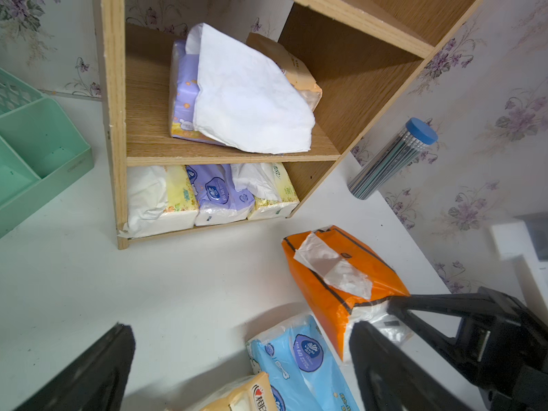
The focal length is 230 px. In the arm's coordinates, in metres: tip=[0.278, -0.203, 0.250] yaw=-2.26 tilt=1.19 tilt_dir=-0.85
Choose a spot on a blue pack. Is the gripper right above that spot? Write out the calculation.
Blue pack: pixel (287, 351)
Spot straight below the gripper: (166, 379)
Error right in the picture ≈ 0.144 m
Error up in the picture ≈ 0.028 m
Picture right, in the arm's axes = (cos(yaw), sin(yaw)) = (cos(-2.26), sin(-2.26)) = (-0.636, -0.772)
Picture up, in the arm's axes = (-sin(yaw), cos(yaw)) = (0.772, -0.636)
Move = error right * picture right + error up * picture up = 0.144 * (-0.636, -0.772) + 0.028 * (0.772, -0.636) = (-0.070, -0.129) m
Target = tip + move = (0.278, -0.203) + (-0.070, -0.129) = (0.208, -0.332) m
Length of the move = sqrt((-0.070)^2 + (-0.129)^2) = 0.147 m
Lined up (within 0.02 m)? 0.147 >= 0.02, so no
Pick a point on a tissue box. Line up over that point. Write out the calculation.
Tissue box: pixel (269, 209)
Spot straight below the gripper: (166, 379)
Error right in the picture ≈ 0.118 m
Error up in the picture ≈ 0.220 m
Picture right, in the arm's axes = (cos(yaw), sin(yaw)) = (cos(-2.26), sin(-2.26)) = (-0.636, -0.772)
Picture up, in the arm's axes = (-sin(yaw), cos(yaw)) = (0.772, -0.636)
Move = error right * picture right + error up * picture up = 0.118 * (-0.636, -0.772) + 0.220 * (0.772, -0.636) = (0.095, -0.231) m
Target = tip + move = (0.278, -0.203) + (0.095, -0.231) = (0.373, -0.434) m
Length of the move = sqrt(0.095^2 + (-0.231)^2) = 0.250 m
Lined up before moving (within 0.02 m)? 0.250 >= 0.02, so no
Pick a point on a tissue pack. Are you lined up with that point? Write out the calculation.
Tissue pack: pixel (225, 204)
Spot straight below the gripper: (166, 379)
Error right in the picture ≈ 0.039 m
Error up in the picture ≈ 0.202 m
Picture right, in the arm's axes = (cos(yaw), sin(yaw)) = (cos(-2.26), sin(-2.26)) = (-0.636, -0.772)
Picture up, in the arm's axes = (-sin(yaw), cos(yaw)) = (0.772, -0.636)
Move = error right * picture right + error up * picture up = 0.039 * (-0.636, -0.772) + 0.202 * (0.772, -0.636) = (0.131, -0.159) m
Target = tip + move = (0.278, -0.203) + (0.131, -0.159) = (0.409, -0.362) m
Length of the move = sqrt(0.131^2 + (-0.159)^2) = 0.206 m
Lined up (within 0.02 m)? 0.206 >= 0.02, so no
